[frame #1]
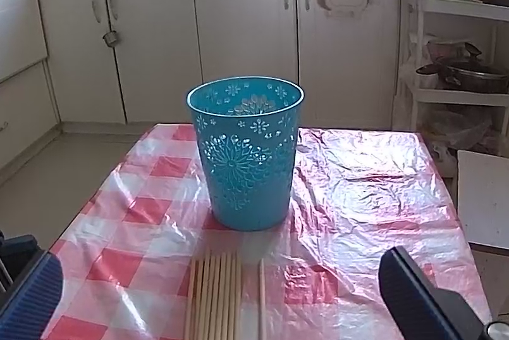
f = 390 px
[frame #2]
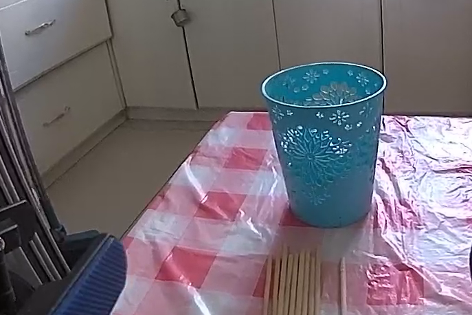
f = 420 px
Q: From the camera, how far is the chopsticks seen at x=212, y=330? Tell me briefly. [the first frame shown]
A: About 33.5 cm from the camera.
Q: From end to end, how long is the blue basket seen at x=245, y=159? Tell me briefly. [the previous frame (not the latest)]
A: Approximately 19.4 cm.
